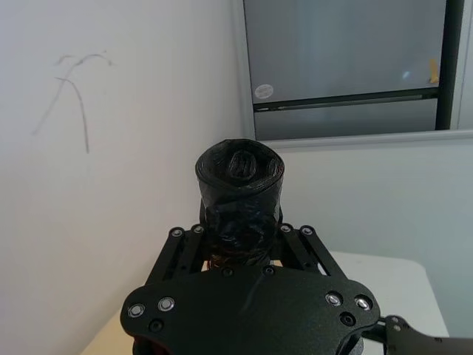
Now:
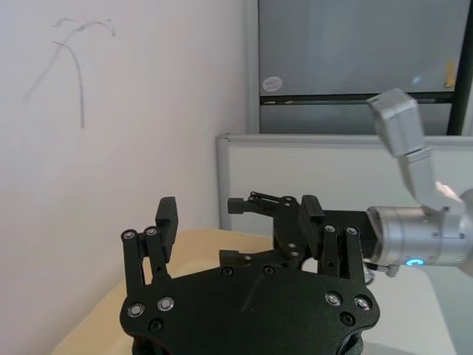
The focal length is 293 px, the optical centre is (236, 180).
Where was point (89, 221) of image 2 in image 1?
[99, 239]
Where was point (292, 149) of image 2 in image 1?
[287, 154]
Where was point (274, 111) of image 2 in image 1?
[268, 117]
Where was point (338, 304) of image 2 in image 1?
on the gripper
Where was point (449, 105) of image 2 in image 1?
[435, 100]
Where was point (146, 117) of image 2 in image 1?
[145, 136]
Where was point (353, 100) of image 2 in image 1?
[343, 101]
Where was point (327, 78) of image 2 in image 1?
[316, 81]
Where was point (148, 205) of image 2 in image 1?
[153, 219]
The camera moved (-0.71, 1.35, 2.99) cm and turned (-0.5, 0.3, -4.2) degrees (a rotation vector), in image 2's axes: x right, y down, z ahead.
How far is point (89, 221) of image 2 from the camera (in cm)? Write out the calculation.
Match in image 1: (99, 239)
Lens distortion: small
Without the rotation = (99, 239) rotated by (0.5, -0.3, 4.2) degrees = (93, 226)
Shift in y = 226 - 221 = 5 px, too small to triangulate
Estimated depth ≈ 42.8 cm
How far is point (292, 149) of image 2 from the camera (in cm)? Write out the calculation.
Match in image 1: (287, 154)
Lens distortion: small
Without the rotation = (287, 154) rotated by (0.5, -0.3, 4.2) degrees = (287, 155)
Shift in y = 155 - 149 = 6 px, too small to triangulate
Estimated depth ≈ 73.4 cm
